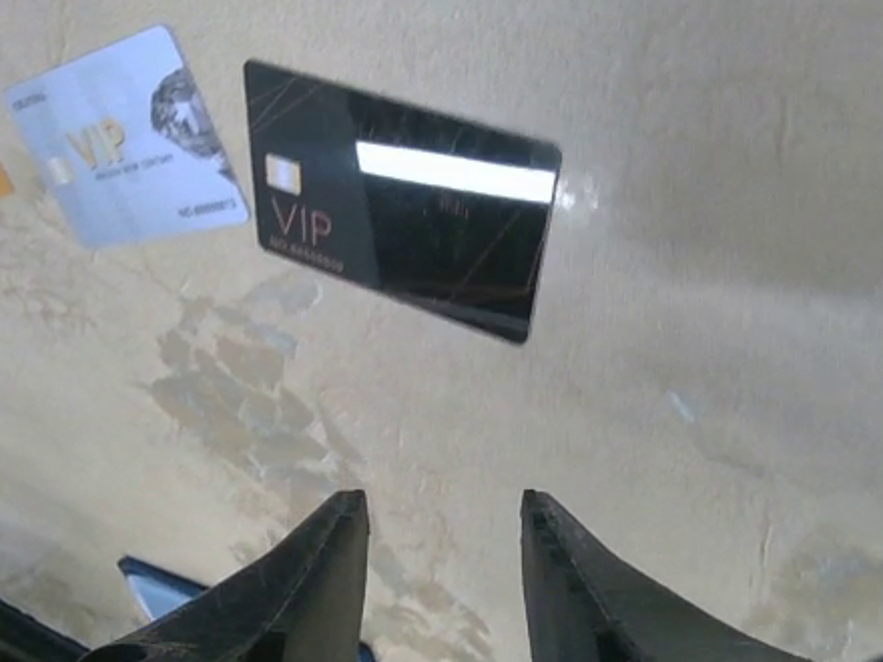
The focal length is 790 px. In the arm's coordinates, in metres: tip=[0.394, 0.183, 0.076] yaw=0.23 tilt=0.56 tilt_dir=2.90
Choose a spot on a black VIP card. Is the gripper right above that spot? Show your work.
Black VIP card: at (420, 205)
Going straight down, the gripper lands at: (570, 349)
Error right in the image ≈ -0.041 m
Error up in the image ≈ 0.030 m
Image right, in the arm's axes = (cos(yaw), sin(yaw)) = (cos(0.23), sin(0.23)) = (0.974, 0.228)
Image up, in the arm's axes = (-sin(yaw), cos(yaw)) = (-0.228, 0.974)
Move = error right × image right + error up × image up = -0.041 × (0.974, 0.228) + 0.030 × (-0.228, 0.974) = (-0.047, 0.020) m
Goal = tip + move = (0.394, 0.183) + (-0.047, 0.020) = (0.347, 0.203) m
Distance to move = √((-0.047)² + 0.020²) = 0.051 m
Lined up (within 0.02 m)? 0.051 ≥ 0.02, so no
